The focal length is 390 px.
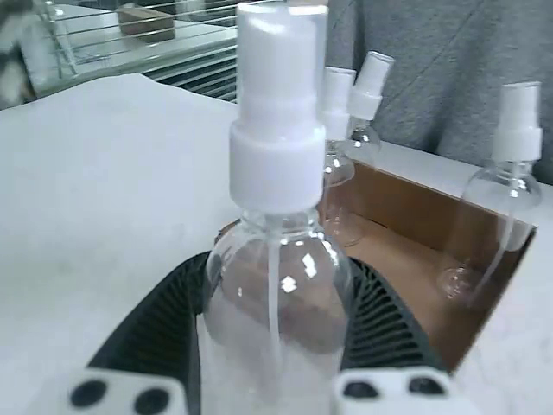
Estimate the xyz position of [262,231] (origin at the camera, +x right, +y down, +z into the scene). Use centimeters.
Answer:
(-0.6, 0.6, 10.2)

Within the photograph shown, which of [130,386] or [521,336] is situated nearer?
[130,386]

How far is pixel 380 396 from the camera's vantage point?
0.235 feet

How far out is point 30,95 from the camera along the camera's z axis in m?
0.625

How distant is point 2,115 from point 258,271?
0.660 meters

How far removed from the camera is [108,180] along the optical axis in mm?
433

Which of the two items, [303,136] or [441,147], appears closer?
[303,136]

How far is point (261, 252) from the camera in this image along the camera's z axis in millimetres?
104

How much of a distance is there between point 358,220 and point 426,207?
61 mm

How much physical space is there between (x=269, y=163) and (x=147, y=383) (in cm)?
5.0

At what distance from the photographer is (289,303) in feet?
0.343

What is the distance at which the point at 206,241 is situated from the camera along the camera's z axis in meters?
0.345

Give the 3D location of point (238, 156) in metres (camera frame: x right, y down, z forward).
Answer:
(-0.011, -0.012, 0.090)

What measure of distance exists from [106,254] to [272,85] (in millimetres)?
298

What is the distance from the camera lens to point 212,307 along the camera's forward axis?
0.113 m

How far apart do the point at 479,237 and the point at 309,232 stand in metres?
0.193

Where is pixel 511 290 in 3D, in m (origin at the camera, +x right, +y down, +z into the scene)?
(0.173, 0.064, 0.301)

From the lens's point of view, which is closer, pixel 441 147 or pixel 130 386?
pixel 130 386

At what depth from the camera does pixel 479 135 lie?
0.445m

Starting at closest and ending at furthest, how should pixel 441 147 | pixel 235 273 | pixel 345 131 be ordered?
pixel 235 273, pixel 345 131, pixel 441 147

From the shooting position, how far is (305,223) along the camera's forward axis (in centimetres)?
10.4

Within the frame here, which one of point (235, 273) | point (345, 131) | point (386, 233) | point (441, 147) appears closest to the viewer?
point (235, 273)

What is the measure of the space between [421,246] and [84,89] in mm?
643
